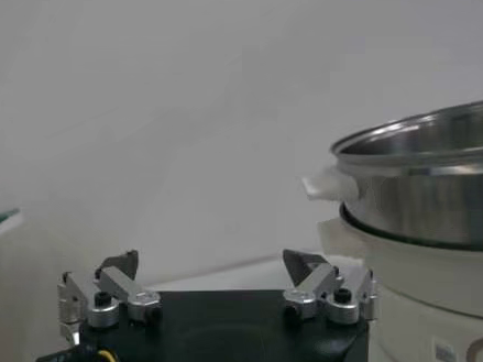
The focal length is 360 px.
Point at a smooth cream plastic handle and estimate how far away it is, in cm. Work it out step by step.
Pixel: (329, 185)
Edge pixels: (304, 183), (357, 183)
Span in the image = 357 - 304 = 53 px
Real span ≈ 5.1 cm
Distance from the camera = focal length * real span / span in the image = 360 * 5.1 / 53 = 34.6 cm
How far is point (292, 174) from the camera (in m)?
0.668
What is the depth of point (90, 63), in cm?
67.2
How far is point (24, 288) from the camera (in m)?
0.759
